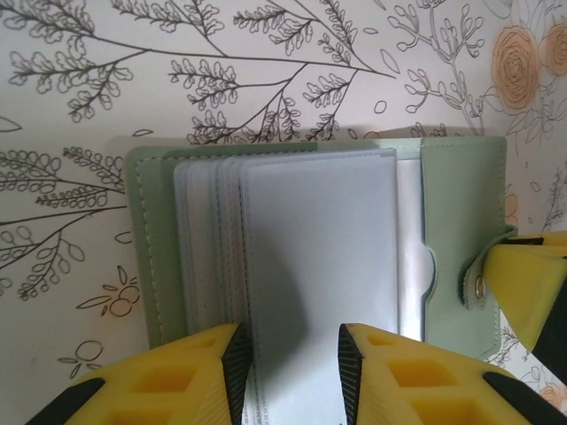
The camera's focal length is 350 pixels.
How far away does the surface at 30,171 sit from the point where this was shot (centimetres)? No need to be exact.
~8 centimetres.
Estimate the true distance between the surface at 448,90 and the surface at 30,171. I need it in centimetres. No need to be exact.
~15 centimetres.
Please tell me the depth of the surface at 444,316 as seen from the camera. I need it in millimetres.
~147 millimetres.
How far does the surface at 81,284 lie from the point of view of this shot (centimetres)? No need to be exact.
~9 centimetres.
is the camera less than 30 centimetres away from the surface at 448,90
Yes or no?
Yes.
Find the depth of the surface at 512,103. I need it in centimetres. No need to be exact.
~16 centimetres.
